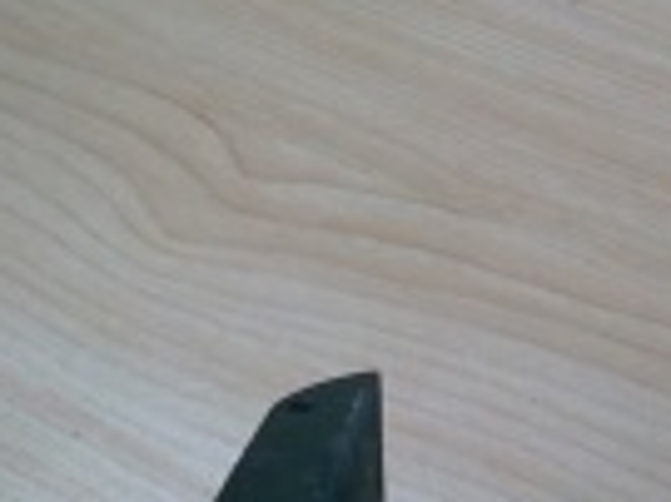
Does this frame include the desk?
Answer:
Yes.
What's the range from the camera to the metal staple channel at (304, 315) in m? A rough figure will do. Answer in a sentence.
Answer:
I can't find the metal staple channel in this picture.
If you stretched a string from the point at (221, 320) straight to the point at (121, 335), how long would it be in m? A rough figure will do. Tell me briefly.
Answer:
Approximately 0.02 m.
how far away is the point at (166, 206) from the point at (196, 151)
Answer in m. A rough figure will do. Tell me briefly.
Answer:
Around 0.02 m, point to point.
